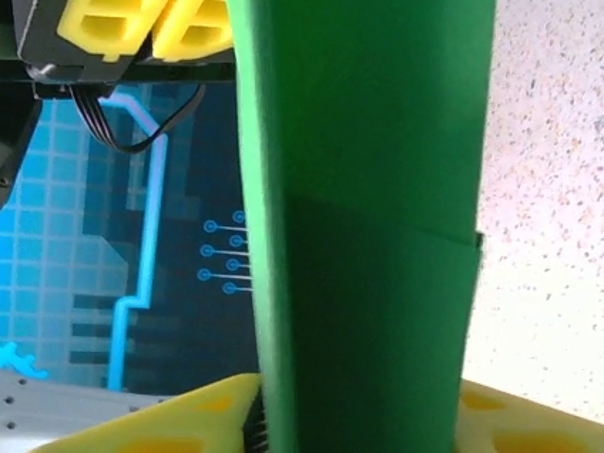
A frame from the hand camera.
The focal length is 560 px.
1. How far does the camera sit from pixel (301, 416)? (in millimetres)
62mm.
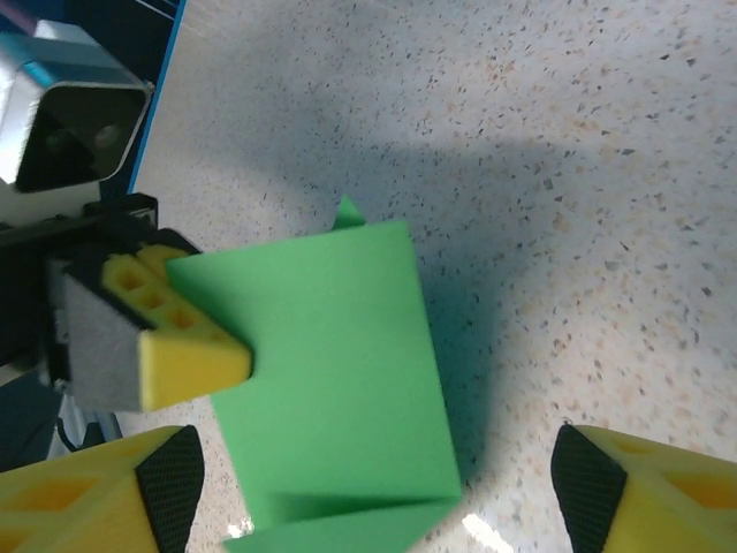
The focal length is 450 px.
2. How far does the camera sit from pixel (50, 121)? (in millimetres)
134mm.
